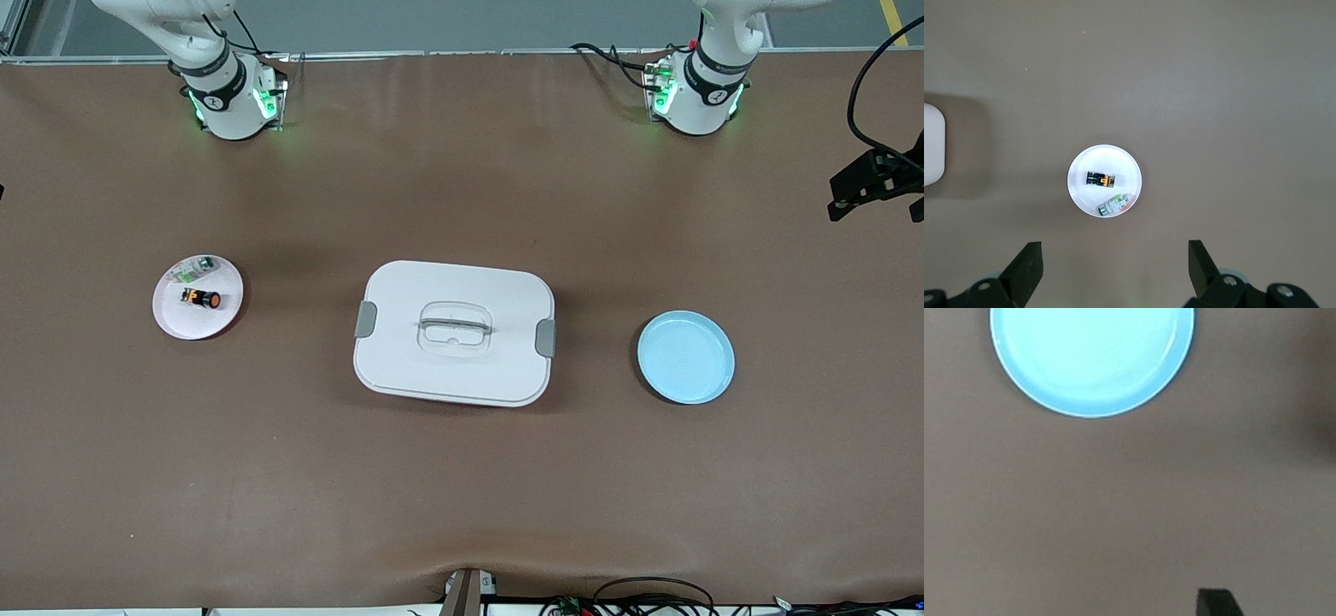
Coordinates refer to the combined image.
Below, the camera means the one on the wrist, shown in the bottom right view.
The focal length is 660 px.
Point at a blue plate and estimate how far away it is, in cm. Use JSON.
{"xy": [1090, 315], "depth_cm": 61.0}
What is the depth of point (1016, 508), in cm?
64.9
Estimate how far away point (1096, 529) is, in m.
0.651
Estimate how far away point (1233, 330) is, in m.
0.619
